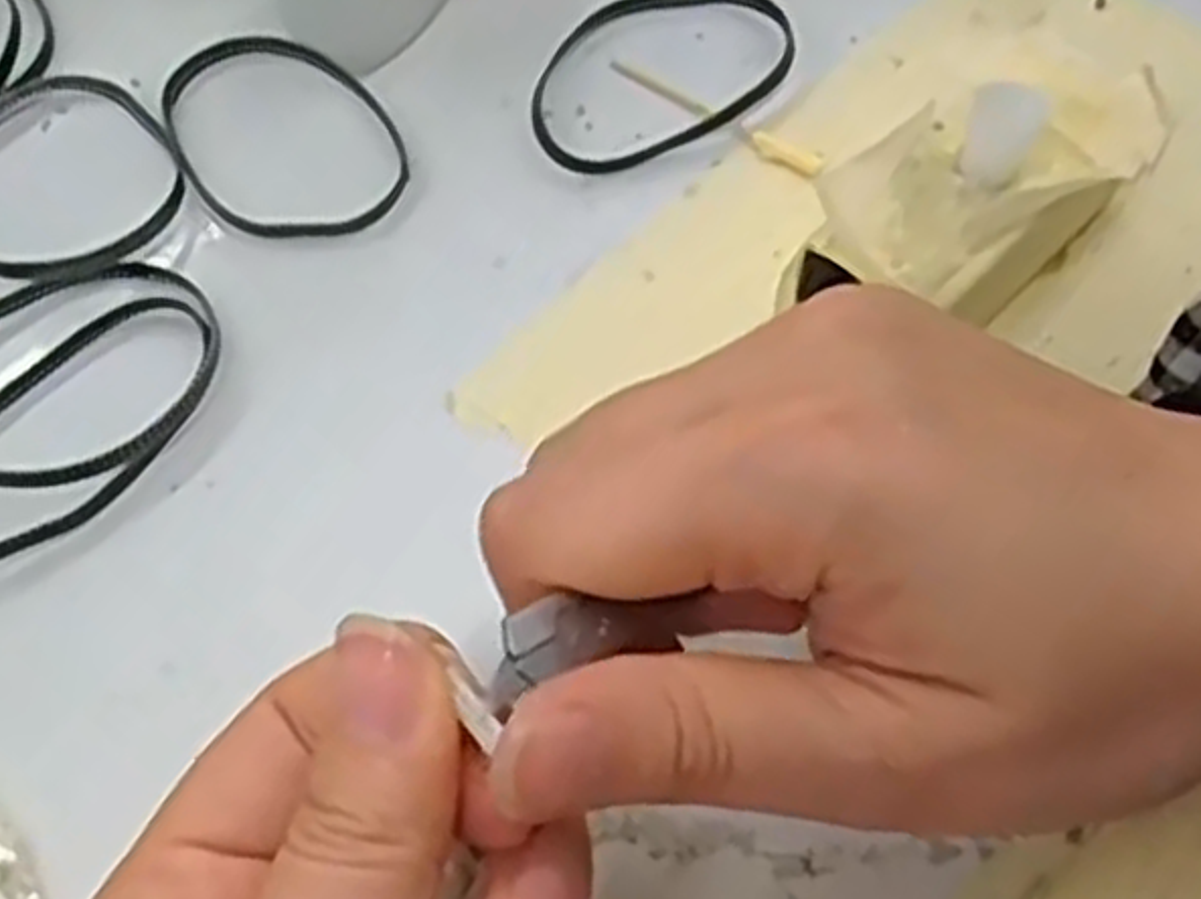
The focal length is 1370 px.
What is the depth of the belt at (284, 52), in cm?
32.4
